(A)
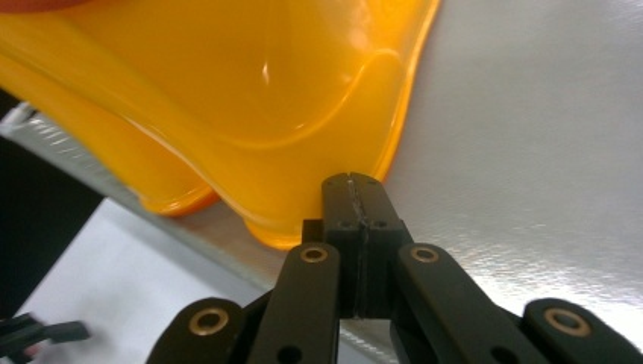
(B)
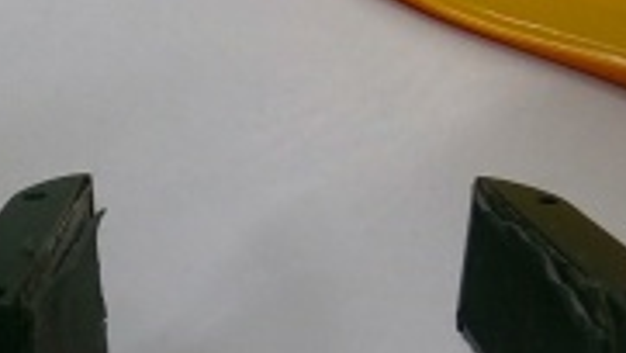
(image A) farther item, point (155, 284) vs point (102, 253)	point (102, 253)
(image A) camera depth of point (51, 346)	40.7 cm
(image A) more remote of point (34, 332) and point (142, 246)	point (142, 246)
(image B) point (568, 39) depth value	23.4 cm
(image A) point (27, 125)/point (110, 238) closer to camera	point (27, 125)
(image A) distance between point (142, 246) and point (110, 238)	7.2 cm
